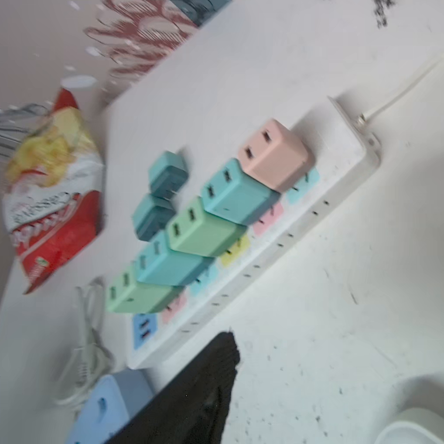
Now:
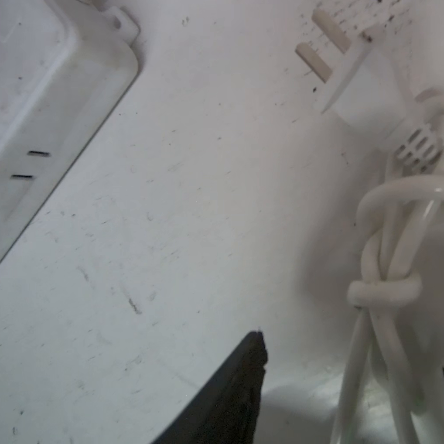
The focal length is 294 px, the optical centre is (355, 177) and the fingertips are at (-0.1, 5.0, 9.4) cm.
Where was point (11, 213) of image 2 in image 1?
[301, 230]
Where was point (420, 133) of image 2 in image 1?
out of view
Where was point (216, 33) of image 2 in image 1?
[427, 153]
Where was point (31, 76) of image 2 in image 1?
[342, 167]
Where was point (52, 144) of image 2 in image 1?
[332, 199]
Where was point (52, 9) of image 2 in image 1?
[357, 139]
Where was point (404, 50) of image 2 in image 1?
out of view
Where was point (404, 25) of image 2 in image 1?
out of view
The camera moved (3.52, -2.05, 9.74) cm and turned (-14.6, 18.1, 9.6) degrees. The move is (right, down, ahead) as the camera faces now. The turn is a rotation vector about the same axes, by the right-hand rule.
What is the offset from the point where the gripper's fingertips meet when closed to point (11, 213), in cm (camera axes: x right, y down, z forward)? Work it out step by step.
In image 1: (301, 230)
Lens distortion: small
With the camera's turn undone = (301, 230) rotated by (14.6, -18.1, -9.6) degrees = (202, 173)
Shift in x = 202 − 11 = 191 px
Pixels from centre = 202 − 355 = -153 px
Depth = (focal length × move right − pixels from centre × move ahead) ÷ shift = (294 × 3.52 − (-153) × 9.74) ÷ 191 = (1034.88 − (-1490.22)) ÷ 191 = 2525.1 ÷ 191 = 13.2 cm
Right of the camera = (x − centre x) × depth ÷ focal length = (11 − 355) × 13.2 ÷ 294 = -15.4 cm
Down from the camera = (y − centre y) × depth ÷ focal length = (213 − 177) × 13.2 ÷ 294 = 1.6 cm
From the fingertips = (right, down, depth) − fingertips = (-15.4, 1.6, 13.2) − (-0.1, 5.0, 9.4) = (-15.3, -3.4, 3.8) cm
Between the fingers? no
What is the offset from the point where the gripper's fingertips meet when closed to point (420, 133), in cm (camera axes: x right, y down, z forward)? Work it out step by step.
In image 1: out of view, so can't triangulate
Estimated depth ≈ 9.0 cm
Right of the camera = (x − centre x) × depth ÷ focal length = (420 − 355) × 9.0 ÷ 294 = 2.0 cm
Down from the camera = (y − centre y) × depth ÷ focal length = (133 − 177) × 9.0 ÷ 294 = -1.3 cm
From the fingertips = (right, down, depth) − fingertips = (2.0, -1.3, 9.0) − (-0.1, 5.0, 9.4) = (2.1, -6.3, -0.4) cm
Between the fingers? no
